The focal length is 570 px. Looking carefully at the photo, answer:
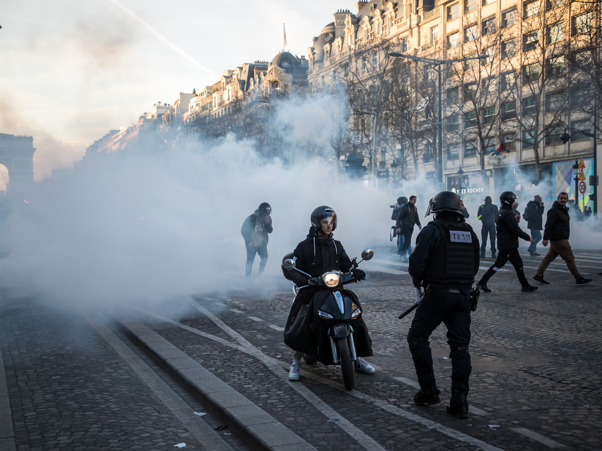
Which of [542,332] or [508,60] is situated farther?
[508,60]

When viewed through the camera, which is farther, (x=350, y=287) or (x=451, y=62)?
(x=451, y=62)

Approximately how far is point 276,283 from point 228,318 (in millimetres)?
3750

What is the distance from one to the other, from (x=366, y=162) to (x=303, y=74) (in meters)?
20.1

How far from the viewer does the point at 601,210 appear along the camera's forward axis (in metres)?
28.6

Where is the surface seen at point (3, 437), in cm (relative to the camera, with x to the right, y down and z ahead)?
(-201, 143, 386)

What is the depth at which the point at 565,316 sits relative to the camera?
748 cm

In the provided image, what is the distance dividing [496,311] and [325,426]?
4902mm

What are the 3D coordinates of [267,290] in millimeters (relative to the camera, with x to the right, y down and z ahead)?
(-632, 1218, 10688)

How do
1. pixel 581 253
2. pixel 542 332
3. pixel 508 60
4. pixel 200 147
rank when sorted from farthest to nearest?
1. pixel 508 60
2. pixel 200 147
3. pixel 581 253
4. pixel 542 332

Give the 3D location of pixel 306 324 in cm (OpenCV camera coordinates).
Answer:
(5, 83, 477)

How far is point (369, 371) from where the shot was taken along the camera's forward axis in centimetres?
507

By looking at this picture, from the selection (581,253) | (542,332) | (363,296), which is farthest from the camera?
(581,253)

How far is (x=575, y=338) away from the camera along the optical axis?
20.5 feet

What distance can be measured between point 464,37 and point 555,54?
10125 millimetres

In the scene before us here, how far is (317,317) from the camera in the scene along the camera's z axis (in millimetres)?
4648

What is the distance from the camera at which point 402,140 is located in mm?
36688

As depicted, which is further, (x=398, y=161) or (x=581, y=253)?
(x=398, y=161)

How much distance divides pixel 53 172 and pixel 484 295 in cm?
1300

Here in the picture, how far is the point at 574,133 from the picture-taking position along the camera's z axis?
103 ft

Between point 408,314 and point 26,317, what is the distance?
5569 millimetres

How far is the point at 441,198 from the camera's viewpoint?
13.4 ft

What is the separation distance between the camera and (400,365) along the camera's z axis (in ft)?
17.6
